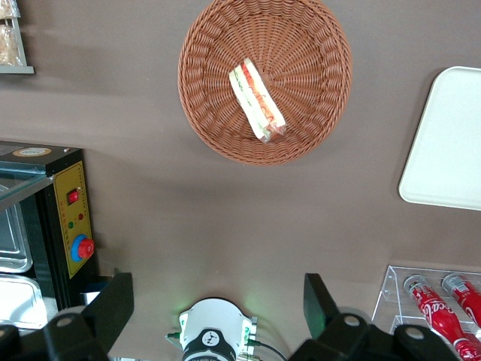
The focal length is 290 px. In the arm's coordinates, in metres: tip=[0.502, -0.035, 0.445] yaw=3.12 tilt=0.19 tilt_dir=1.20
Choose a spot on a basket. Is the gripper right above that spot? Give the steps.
Basket: pixel (218, 113)
Going straight down, the gripper lands at: (249, 136)
Error right in the image ≈ -0.060 m
Error up in the image ≈ 0.044 m
Image right, in the arm's axes = (cos(yaw), sin(yaw)) = (cos(3.12), sin(3.12)) = (-1.000, 0.022)
Image up, in the arm's axes = (-sin(yaw), cos(yaw)) = (-0.022, -1.000)
Move = error right × image right + error up × image up = -0.060 × (-1.000, 0.022) + 0.044 × (-0.022, -1.000) = (0.059, -0.045) m
Target = tip + move = (0.502, -0.035) + (0.059, -0.045) = (0.561, -0.080) m
Length of the move = √(0.059² + (-0.045)²) = 0.074 m
Lined up (within 0.02 m)? 0.074 ≥ 0.02, so no
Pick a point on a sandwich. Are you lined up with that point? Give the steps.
Sandwich: pixel (257, 101)
Going straight down, the gripper lands at: (249, 136)
Error right in the image ≈ 0.015 m
Error up in the image ≈ 0.070 m
Image right, in the arm's axes = (cos(yaw), sin(yaw)) = (cos(3.12), sin(3.12)) = (-1.000, 0.022)
Image up, in the arm's axes = (-sin(yaw), cos(yaw)) = (-0.022, -1.000)
Move = error right × image right + error up × image up = 0.015 × (-1.000, 0.022) + 0.070 × (-0.022, -1.000) = (-0.017, -0.070) m
Target = tip + move = (0.502, -0.035) + (-0.017, -0.070) = (0.485, -0.105) m
Length of the move = √((-0.017)² + (-0.070)²) = 0.072 m
Lined up (within 0.02 m)? 0.072 ≥ 0.02, so no
